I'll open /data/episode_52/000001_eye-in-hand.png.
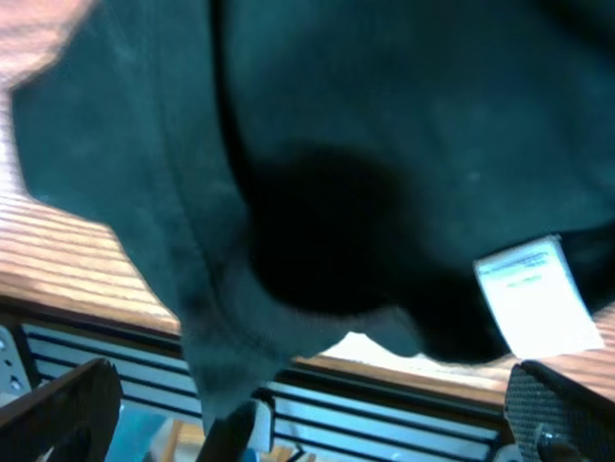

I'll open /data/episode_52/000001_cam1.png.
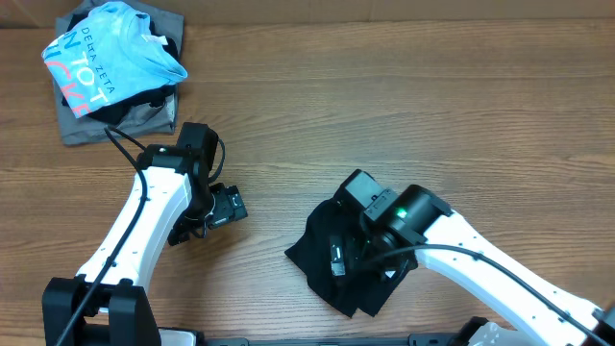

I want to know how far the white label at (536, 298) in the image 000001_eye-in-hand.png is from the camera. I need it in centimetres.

Approx. 13.3cm.

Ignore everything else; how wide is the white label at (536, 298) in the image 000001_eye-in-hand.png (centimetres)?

Approx. 2.7cm.

